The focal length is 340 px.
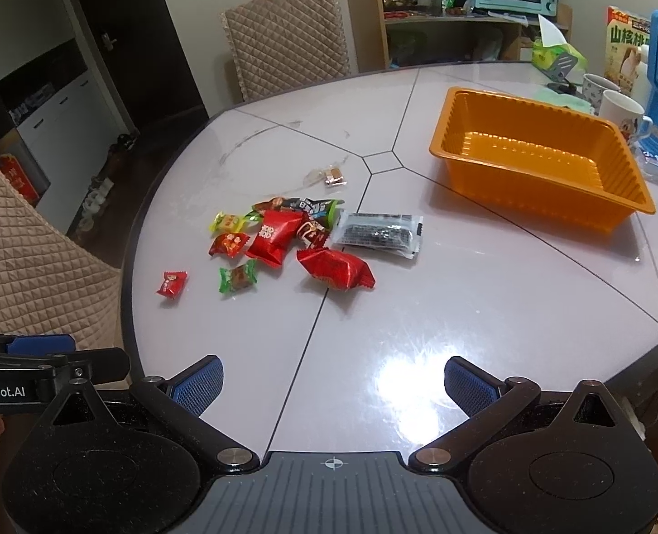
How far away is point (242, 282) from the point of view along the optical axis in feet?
1.09

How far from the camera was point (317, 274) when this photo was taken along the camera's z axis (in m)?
0.31

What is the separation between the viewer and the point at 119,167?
2.28 meters

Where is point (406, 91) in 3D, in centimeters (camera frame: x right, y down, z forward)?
(14.9, -34.5, 58.6)

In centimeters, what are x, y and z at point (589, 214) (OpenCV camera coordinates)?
(29.4, -6.2, 29.7)

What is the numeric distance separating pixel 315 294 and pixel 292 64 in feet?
3.70

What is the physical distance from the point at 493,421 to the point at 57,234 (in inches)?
40.83

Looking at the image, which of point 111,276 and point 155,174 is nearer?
point 111,276

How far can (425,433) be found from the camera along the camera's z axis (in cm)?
22.6

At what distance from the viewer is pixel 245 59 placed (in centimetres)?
106.5

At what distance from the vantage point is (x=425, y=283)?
0.31 metres

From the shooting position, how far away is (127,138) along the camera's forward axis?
2.51m

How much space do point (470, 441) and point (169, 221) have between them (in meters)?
0.48

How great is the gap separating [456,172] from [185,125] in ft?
9.01

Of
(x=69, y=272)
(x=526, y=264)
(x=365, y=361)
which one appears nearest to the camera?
(x=365, y=361)

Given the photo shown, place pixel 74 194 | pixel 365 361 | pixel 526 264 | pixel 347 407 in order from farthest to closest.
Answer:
pixel 74 194 → pixel 526 264 → pixel 365 361 → pixel 347 407

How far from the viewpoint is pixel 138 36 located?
204.2 cm

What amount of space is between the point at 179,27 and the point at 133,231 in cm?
118.9

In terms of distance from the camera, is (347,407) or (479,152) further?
(479,152)

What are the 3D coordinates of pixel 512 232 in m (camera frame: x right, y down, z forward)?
(0.199, -0.039, 0.329)

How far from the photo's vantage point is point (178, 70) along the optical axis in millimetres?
2356

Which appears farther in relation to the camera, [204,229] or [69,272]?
[69,272]

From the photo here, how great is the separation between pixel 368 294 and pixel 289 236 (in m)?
0.10
